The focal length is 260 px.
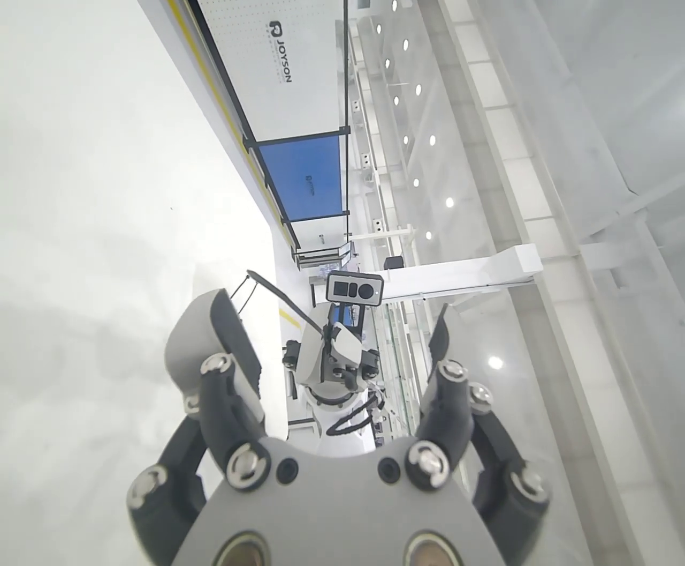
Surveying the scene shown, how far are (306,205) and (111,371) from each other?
358.2 cm

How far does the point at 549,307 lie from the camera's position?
253.9cm

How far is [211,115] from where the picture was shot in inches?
67.95

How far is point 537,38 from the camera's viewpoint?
269.4cm

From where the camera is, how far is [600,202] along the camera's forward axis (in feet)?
7.649

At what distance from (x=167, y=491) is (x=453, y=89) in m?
5.335

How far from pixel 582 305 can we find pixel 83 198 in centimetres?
361.5

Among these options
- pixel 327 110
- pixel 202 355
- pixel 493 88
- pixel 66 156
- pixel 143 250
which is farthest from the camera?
pixel 493 88

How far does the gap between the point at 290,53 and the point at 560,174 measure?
10.045 ft

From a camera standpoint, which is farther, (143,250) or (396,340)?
(396,340)

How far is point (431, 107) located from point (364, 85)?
1.920 m

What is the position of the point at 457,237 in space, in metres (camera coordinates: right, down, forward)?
(2.021, -1.008, 4.025)

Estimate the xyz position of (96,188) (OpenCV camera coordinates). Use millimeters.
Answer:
(-197, -90, 194)

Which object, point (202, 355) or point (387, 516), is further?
point (202, 355)

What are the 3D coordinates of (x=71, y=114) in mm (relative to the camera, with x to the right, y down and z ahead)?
(-203, -141, 176)

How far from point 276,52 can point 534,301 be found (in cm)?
359.1

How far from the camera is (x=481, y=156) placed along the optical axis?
3.488 metres

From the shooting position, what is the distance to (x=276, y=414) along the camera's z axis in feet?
1.799

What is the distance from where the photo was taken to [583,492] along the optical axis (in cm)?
238.6

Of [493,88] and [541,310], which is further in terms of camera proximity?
[493,88]

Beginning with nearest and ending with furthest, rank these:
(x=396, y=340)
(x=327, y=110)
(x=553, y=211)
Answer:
(x=327, y=110), (x=553, y=211), (x=396, y=340)

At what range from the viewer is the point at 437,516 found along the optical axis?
4.9cm

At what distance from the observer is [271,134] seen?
7.632 ft
